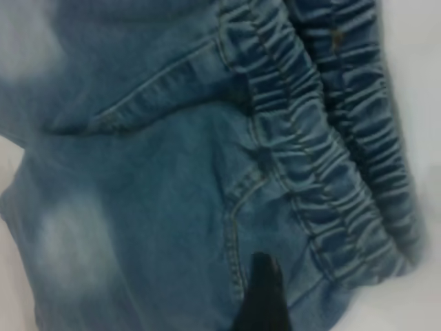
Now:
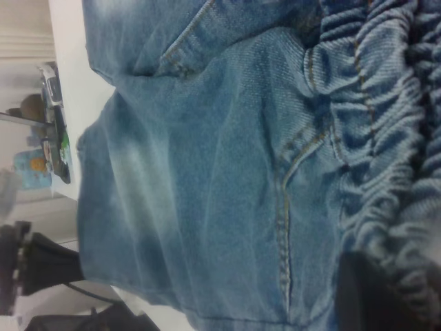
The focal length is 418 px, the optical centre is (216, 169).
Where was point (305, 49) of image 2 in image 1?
[247, 117]
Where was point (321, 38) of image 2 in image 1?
[257, 109]
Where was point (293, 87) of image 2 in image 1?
[238, 143]
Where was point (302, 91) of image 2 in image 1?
[246, 145]
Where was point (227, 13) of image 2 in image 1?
[169, 88]
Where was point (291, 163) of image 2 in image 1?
[240, 197]
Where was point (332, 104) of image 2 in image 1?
[274, 153]
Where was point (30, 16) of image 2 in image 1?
out of view
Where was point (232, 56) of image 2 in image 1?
[178, 120]
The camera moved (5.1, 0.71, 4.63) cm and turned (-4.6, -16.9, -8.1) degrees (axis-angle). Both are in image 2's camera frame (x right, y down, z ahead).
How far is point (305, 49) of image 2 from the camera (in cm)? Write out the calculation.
In image 1: (247, 117)
Lens distortion: small
Without the rotation = (247, 117) rotated by (4.6, 16.9, 8.1) degrees = (389, 92)
Disparity in x = 389 - 305 = 84 px
Pixels from centre = 389 - 216 = 173 px
Depth = (focal length * move right - pixels from centre * move ahead) / disparity = (418 * 5.1 - 173 * 4.63) / 84 = (2131.8 - 800.99) / 84 = 1330.81 / 84 = 15.8 cm
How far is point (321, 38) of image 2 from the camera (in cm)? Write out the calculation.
In image 1: (257, 109)
Lens distortion: small
Without the rotation = (257, 109) rotated by (4.6, 16.9, 8.1) degrees = (402, 84)
Disparity in x = 402 - 321 = 81 px
Pixels from centre = 402 - 216 = 186 px
Depth = (focal length * move right - pixels from centre * move ahead) / disparity = (418 * 5.1 - 186 * 4.63) / 81 = (2131.8 - 861.18) / 81 = 1270.62 / 81 = 15.7 cm
